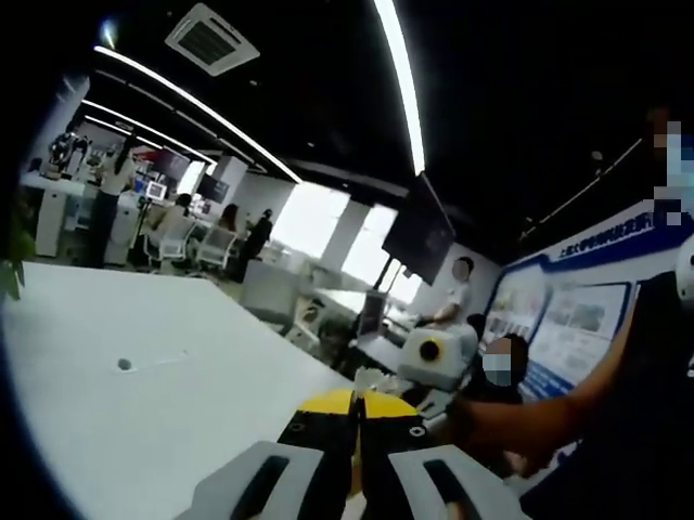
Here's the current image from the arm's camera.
[INFO] closer one (the spot at pixel (x=288, y=249), the spot at pixel (x=221, y=196)): spot at pixel (x=221, y=196)
[INFO] farther object (the spot at pixel (x=228, y=393) | the spot at pixel (x=548, y=300)): spot at pixel (x=548, y=300)
[INFO] estimated depth of the spot at pixel (x=329, y=313) (feet): 7.6
[INFO] shallower of the spot at pixel (x=278, y=282) and the spot at pixel (x=264, y=336): spot at pixel (x=264, y=336)
[INFO] distance between the spot at pixel (x=329, y=313) and the spot at pixel (x=288, y=249) (feet): 11.0
[INFO] the spot at pixel (x=278, y=282) distance from the spot at pixel (x=228, y=393) (feet): 3.8
[INFO] direct distance the spot at pixel (x=264, y=336)–the spot at pixel (x=221, y=196) (feet): 10.5
